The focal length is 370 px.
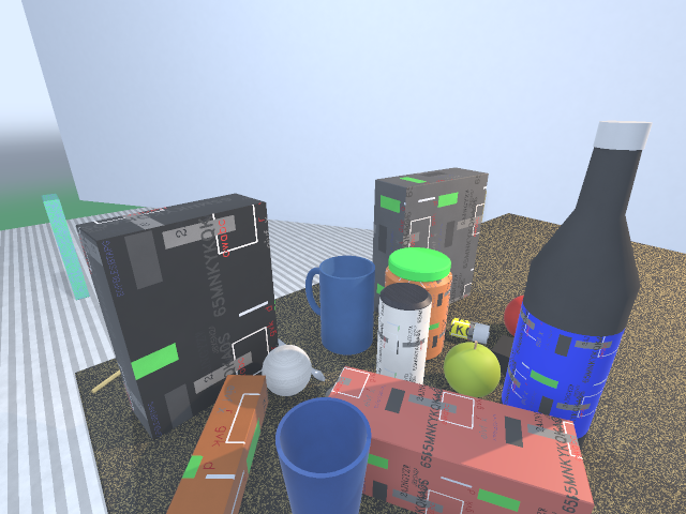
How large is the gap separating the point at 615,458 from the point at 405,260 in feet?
0.924

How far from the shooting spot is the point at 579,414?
0.311 metres

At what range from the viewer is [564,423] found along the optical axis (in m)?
0.301

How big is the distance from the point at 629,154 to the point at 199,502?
39.4 cm

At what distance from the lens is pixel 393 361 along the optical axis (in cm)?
38.0

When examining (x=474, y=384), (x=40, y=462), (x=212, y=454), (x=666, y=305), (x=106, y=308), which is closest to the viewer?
(x=212, y=454)

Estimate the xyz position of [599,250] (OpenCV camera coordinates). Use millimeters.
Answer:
(186, -5, 266)

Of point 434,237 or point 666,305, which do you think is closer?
point 434,237

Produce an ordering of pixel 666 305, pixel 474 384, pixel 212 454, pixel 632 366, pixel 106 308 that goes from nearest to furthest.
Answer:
pixel 212 454
pixel 106 308
pixel 474 384
pixel 632 366
pixel 666 305

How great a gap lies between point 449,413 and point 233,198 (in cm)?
30.3

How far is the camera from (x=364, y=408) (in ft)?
1.038

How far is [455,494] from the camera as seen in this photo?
281 millimetres

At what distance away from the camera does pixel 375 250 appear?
55.3 cm

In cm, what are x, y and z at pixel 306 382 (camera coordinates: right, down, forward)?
(-4.1, 14.1, 41.2)

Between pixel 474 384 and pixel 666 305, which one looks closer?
pixel 474 384

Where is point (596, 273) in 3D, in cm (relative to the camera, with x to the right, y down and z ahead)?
(18.4, 1.2, 26.6)

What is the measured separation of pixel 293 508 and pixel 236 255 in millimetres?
230

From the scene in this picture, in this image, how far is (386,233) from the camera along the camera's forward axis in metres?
0.523

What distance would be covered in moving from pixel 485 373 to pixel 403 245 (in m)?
0.190

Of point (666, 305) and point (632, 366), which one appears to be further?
point (666, 305)

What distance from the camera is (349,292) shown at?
17.90 inches

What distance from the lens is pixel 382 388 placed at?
33.9cm

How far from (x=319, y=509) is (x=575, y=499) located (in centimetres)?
17.0
